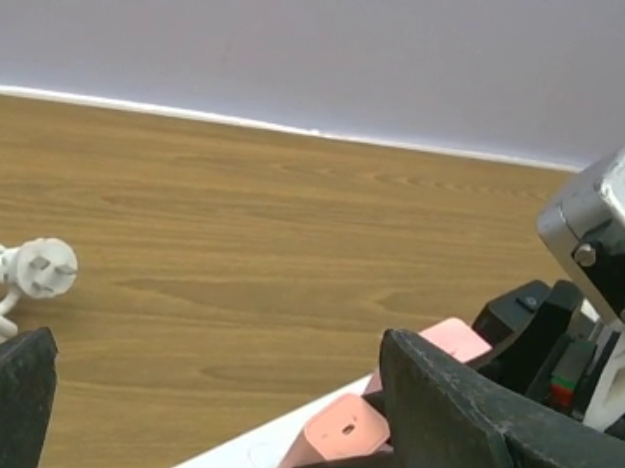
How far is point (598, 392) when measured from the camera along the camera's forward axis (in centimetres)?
19.7

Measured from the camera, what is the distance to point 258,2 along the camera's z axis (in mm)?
607

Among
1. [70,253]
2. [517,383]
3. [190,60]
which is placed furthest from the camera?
[190,60]

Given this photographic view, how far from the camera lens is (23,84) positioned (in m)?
0.595

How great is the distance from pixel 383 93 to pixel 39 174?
0.352 m

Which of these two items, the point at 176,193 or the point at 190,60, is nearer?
the point at 176,193

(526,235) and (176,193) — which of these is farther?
(526,235)

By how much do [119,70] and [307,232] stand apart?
0.770 ft

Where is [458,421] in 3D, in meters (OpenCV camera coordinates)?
(0.021, 0.028, 0.101)

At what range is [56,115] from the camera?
573 mm

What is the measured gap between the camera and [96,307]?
0.414m

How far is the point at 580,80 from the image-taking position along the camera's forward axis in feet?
2.449

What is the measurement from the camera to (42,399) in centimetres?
13.4

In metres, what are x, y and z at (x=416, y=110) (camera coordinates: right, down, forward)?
(0.105, -0.126, 0.719)

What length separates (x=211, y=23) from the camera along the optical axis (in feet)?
1.992

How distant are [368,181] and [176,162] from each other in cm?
17.9

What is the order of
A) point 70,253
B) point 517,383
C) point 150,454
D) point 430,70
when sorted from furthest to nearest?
point 430,70
point 70,253
point 150,454
point 517,383

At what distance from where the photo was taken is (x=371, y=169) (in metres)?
0.660

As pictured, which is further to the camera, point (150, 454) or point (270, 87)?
point (270, 87)

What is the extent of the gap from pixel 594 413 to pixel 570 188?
0.064 meters

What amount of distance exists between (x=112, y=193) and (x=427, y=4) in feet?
1.125

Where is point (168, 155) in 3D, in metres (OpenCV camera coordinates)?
(-0.124, -0.066, 0.575)

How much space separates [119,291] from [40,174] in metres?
0.136
